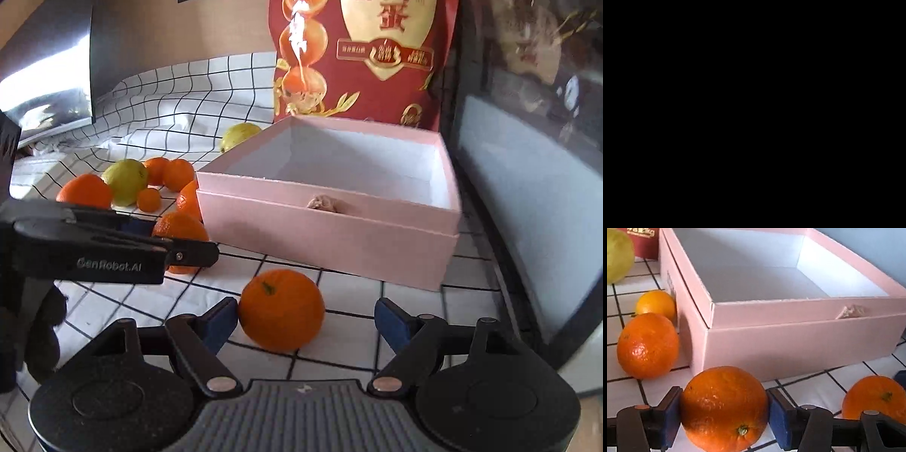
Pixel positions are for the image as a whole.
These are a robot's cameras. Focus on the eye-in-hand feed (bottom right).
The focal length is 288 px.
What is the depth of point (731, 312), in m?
0.162
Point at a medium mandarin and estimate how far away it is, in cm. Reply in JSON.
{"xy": [647, 345], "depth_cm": 17.4}
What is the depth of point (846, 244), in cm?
35.6
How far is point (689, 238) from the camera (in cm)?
32.5
